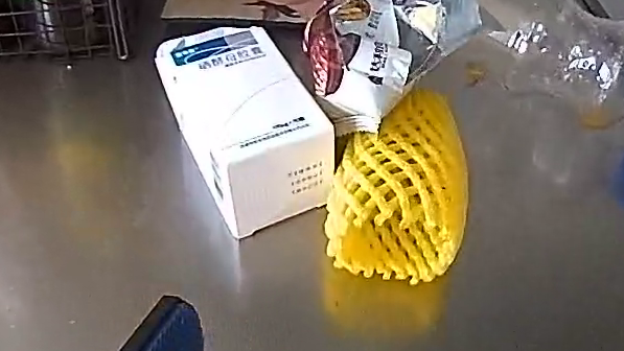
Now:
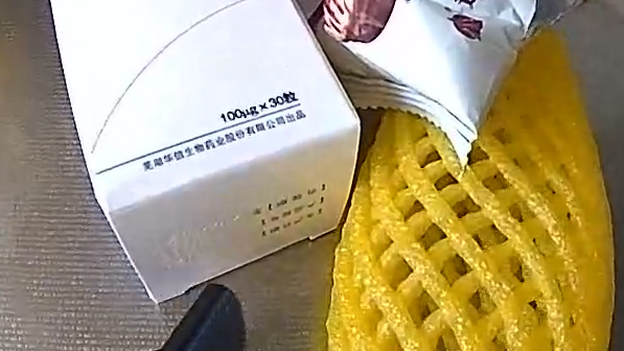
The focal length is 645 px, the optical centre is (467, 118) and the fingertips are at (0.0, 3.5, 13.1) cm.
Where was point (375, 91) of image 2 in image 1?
[341, 117]
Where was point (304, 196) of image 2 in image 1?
[312, 169]
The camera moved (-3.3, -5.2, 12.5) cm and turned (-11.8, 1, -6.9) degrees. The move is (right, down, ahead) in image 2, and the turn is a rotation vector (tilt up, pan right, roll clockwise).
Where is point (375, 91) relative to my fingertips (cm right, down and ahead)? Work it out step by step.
Match in image 1: (341, 117)
Lens distortion: small
With the camera's turn undone = (341, 117) rotated by (11.8, -1, 6.9) degrees = (335, -34)
Parallax in y = -34 - 91 = -125 px
Pixels from centre = -34 - 118 = -152 px
Depth = (focal length * move down - pixels from centre * move ahead) / parallax = (645 * (-5.2) - (-152) * 12.5) / (-125) = (-3354 - (-1900)) / (-125) = -1454 / (-125) = 11.6 cm
Right of the camera = (x - centre x) * depth / focal length = (375 - 467) * 11.6 / 645 = -1.7 cm
Down from the camera = (y - centre y) * depth / focal length = (91 - 118) * 11.6 / 645 = -0.5 cm
Offset = (right, down, depth) - fingertips = (-1.7, -0.5, 11.6) - (0.0, 3.5, 13.1) = (-1.7, -4.0, -1.5) cm
Would the fingertips close on that exact spot? no
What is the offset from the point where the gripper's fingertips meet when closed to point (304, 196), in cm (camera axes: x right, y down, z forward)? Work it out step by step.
Match in image 1: (312, 169)
Lens distortion: small
With the camera's turn undone = (312, 169) rotated by (11.8, -1, 6.9) degrees = (302, 16)
Parallax in y = 16 - 196 = -180 px
Pixels from centre = 16 - 118 = -102 px
Depth = (focal length * move down - pixels from centre * move ahead) / parallax = (645 * (-5.2) - (-102) * 12.5) / (-180) = (-3354 - (-1275)) / (-180) = -2079 / (-180) = 11.6 cm
Right of the camera = (x - centre x) * depth / focal length = (304 - 467) * 11.6 / 645 = -2.9 cm
Down from the camera = (y - centre y) * depth / focal length = (196 - 118) * 11.6 / 645 = 1.4 cm
Offset = (right, down, depth) - fingertips = (-2.9, 1.4, 11.6) - (0.0, 3.5, 13.1) = (-2.9, -2.1, -1.5) cm
Would the fingertips close on that exact spot? no
